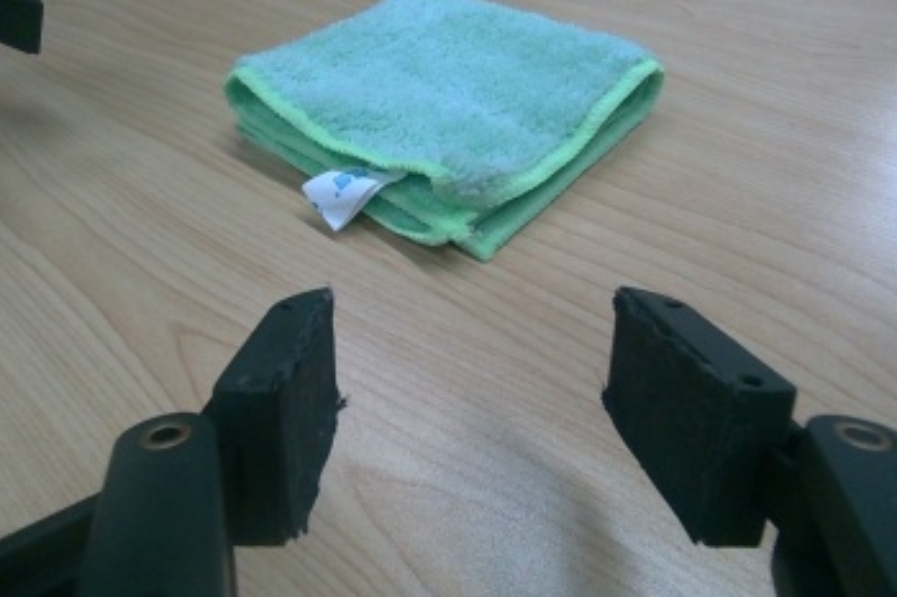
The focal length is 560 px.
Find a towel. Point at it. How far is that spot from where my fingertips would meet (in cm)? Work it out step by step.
Where the fingertips would meet: pixel (471, 329), depth ~ 11.2 cm
Towel: pixel (449, 93), depth ~ 20.9 cm
Forward = object depth - fingertip depth = 20.9 - 11.2 = 9.7 cm
Right of the fingertips ~ 0.0 cm
Down from the fingertips ~ -8.3 cm
Total distance = sqrt(forward**2 + right**2 + down**2) = sqrt(9.7**2 + 0.0**2 + (-8.3)**2) = 12.8 cm
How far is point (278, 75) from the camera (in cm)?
20.4
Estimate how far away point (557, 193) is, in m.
0.19
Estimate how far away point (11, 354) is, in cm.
16.1
